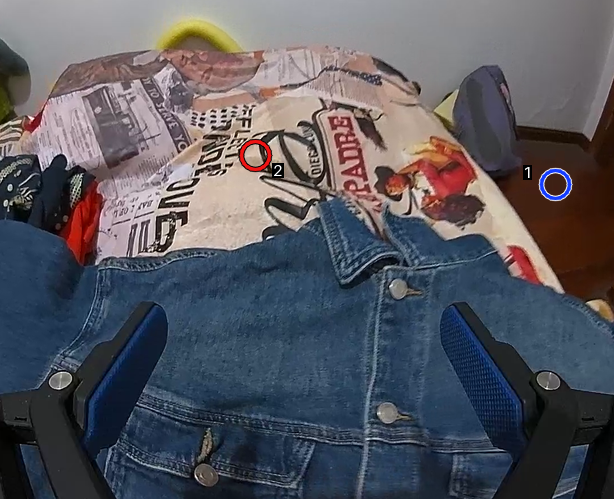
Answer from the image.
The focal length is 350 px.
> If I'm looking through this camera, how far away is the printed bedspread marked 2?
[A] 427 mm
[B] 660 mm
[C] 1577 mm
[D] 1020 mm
[A] 427 mm
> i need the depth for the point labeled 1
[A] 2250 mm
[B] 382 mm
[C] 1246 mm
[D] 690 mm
[C] 1246 mm
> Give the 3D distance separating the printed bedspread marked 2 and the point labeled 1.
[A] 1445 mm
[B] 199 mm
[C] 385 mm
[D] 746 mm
[A] 1445 mm
